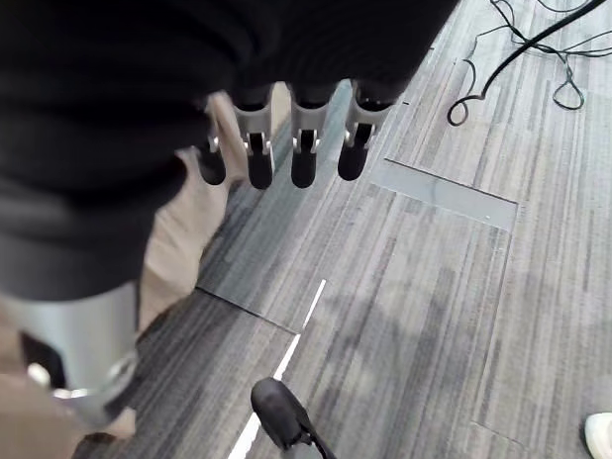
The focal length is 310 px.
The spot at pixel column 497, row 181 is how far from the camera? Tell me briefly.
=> 29.5 inches, roughly.
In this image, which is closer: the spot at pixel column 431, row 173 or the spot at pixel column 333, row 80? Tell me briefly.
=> Pretty sure it's the spot at pixel column 333, row 80.
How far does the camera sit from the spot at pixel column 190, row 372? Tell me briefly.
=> I'd estimate 22.0 inches.
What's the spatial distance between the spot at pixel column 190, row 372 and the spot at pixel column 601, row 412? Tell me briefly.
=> About 28.9 inches.
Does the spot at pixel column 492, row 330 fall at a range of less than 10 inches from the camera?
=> No
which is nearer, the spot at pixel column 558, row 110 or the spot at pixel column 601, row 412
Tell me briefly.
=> It looks like the spot at pixel column 601, row 412 is nearer.
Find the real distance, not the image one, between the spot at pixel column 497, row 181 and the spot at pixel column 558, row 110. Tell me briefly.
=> Around 12.2 inches.
